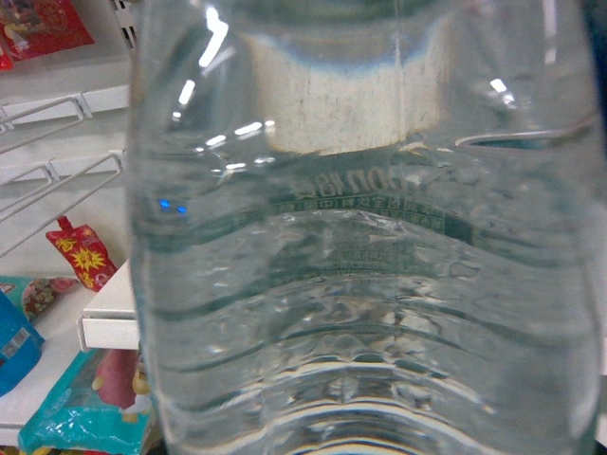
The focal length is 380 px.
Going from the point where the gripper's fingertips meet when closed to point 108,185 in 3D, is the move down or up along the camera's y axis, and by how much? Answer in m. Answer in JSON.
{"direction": "up", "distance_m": 0.117}

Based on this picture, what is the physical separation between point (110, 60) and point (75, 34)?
0.051 m

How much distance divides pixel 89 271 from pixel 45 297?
100mm

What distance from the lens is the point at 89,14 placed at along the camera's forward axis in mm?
533

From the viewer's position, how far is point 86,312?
36.1 cm

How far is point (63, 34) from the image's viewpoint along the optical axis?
0.528m

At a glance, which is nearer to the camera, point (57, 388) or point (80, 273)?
point (57, 388)

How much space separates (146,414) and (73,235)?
15.99 inches

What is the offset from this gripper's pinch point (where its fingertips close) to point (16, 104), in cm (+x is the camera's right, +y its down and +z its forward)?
(-48.2, -23.4, 50.5)

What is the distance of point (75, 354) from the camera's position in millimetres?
658

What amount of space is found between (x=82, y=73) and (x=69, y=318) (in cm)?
46.2

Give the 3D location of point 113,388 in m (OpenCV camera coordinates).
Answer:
(-0.276, 0.214, 0.527)

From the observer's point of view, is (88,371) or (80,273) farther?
(80,273)

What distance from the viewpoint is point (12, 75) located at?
0.604 m

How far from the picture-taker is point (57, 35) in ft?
1.733

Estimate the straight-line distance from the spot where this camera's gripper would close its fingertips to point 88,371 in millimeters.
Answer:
610

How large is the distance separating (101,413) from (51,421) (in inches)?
3.11

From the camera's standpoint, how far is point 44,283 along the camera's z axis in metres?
0.774

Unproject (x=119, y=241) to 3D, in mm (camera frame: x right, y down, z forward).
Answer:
(-399, 12, 785)

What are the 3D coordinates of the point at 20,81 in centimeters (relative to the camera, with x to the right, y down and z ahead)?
(-46.9, -24.9, 60.8)

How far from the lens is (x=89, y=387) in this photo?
53.7 centimetres

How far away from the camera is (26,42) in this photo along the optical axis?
52.8 centimetres

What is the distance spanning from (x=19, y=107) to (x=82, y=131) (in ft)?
0.301
